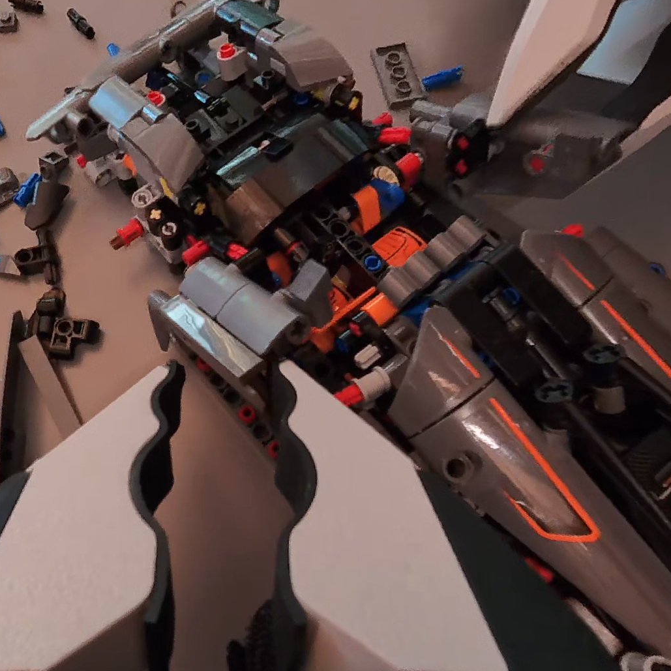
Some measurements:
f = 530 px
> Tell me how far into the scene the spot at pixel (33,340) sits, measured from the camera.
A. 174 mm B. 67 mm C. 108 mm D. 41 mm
A
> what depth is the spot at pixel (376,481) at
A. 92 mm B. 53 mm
A
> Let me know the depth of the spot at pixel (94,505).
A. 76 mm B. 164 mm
A
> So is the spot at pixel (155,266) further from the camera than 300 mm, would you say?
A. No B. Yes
A
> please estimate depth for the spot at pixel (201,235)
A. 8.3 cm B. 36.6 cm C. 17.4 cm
C
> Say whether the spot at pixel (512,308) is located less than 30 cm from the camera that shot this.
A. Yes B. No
A
